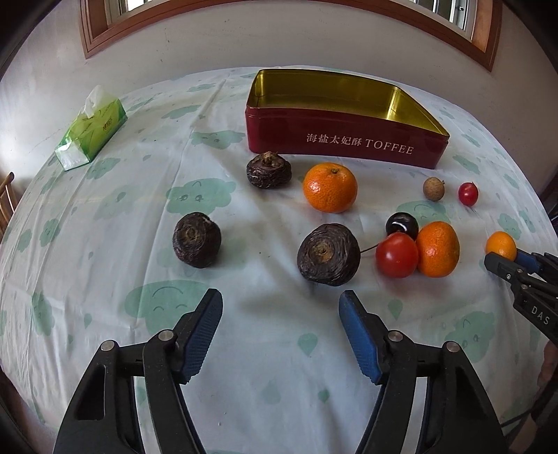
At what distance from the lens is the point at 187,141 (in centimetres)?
22.2

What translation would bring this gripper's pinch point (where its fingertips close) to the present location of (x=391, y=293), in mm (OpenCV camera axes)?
(77, 5, 1)

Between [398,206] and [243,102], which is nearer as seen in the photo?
[398,206]

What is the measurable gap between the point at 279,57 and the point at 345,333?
0.702m

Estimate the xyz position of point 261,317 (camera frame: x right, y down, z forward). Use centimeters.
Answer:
(-1.1, 5.0, 12.5)

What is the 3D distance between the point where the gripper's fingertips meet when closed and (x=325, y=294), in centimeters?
3.0

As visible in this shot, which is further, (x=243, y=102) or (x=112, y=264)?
(x=243, y=102)

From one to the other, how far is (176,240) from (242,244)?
0.047 meters

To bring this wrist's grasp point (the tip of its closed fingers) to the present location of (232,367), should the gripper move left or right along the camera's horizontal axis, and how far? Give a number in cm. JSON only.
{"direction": "left", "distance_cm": 2.8}

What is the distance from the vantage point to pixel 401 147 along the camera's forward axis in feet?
0.615

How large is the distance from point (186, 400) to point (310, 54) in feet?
2.509

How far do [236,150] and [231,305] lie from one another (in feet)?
0.530

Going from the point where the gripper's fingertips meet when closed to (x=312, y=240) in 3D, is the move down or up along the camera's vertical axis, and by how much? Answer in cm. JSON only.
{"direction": "up", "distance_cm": 3.2}

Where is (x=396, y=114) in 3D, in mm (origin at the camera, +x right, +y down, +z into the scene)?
(198, -209, 283)

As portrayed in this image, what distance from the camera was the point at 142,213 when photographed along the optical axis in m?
0.168

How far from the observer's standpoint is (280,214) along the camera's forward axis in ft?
0.547

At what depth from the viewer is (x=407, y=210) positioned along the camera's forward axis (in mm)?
173

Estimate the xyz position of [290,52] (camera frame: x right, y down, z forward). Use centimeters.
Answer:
(3.1, -55.1, 46.7)

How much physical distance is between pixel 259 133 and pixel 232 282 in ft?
0.450

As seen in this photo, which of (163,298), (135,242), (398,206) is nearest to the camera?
(163,298)

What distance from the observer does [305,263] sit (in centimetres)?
12.8

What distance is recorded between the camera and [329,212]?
0.530 feet

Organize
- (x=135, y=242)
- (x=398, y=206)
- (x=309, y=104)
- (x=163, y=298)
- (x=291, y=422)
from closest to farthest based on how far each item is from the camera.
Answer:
(x=291, y=422) < (x=163, y=298) < (x=135, y=242) < (x=398, y=206) < (x=309, y=104)

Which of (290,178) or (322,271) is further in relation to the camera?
(290,178)

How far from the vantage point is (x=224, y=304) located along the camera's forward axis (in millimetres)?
130

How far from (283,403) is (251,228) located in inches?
4.82

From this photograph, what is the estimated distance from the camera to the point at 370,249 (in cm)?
15.0
